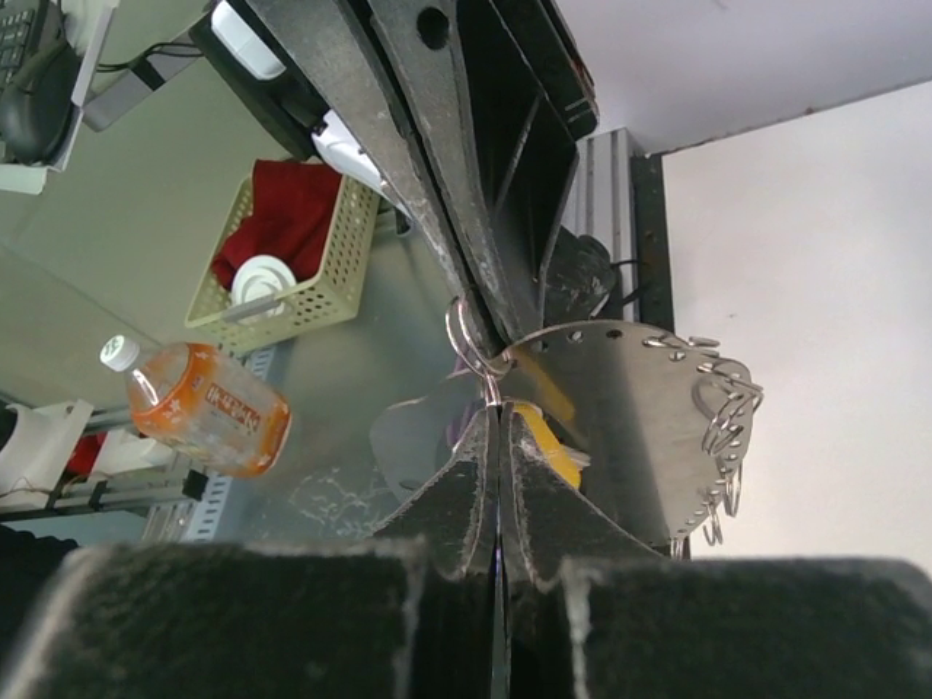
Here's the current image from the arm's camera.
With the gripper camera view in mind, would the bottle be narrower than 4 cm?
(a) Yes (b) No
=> (b)
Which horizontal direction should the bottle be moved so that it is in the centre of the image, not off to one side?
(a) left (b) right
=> (b)
